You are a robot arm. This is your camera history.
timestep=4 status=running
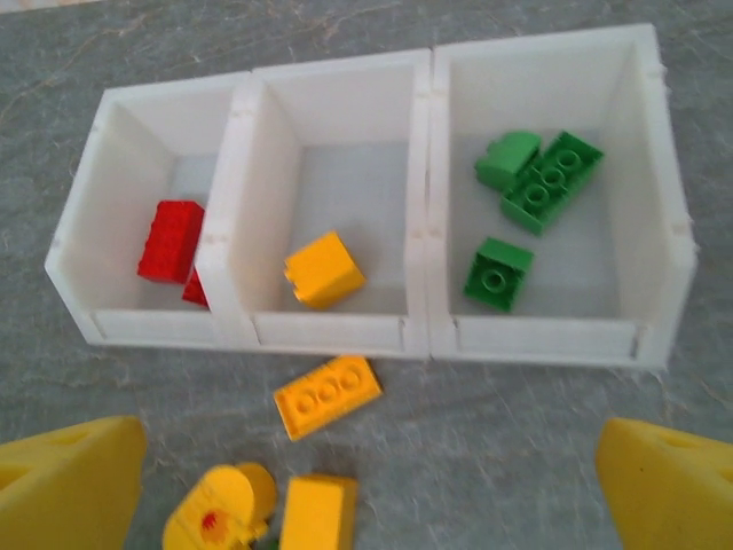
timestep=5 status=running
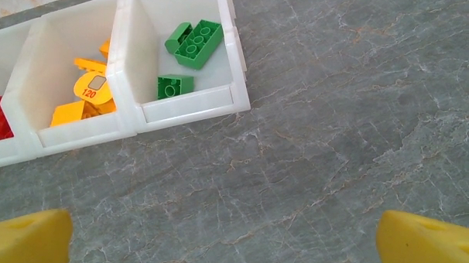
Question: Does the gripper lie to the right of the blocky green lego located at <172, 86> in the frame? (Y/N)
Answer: Y

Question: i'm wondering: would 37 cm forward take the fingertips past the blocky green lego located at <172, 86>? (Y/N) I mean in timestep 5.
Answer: Y

